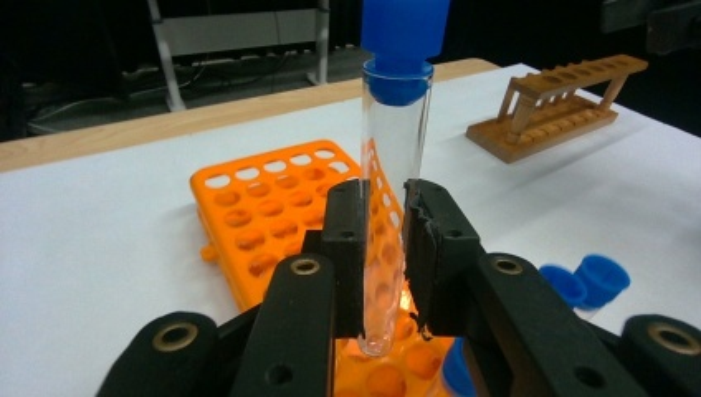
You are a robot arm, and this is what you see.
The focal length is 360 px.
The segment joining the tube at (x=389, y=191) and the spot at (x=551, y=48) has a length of 133 centimeters.
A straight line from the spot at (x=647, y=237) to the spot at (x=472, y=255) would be 35 centimeters long.
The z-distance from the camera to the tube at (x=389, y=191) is 8 centimeters.
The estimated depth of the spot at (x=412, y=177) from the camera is 8 centimeters.
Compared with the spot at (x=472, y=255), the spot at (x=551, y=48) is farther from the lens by 107 centimeters.
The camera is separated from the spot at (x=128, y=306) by 23 centimeters.
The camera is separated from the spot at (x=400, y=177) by 8 centimeters.
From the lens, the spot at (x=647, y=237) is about 33 centimeters away.
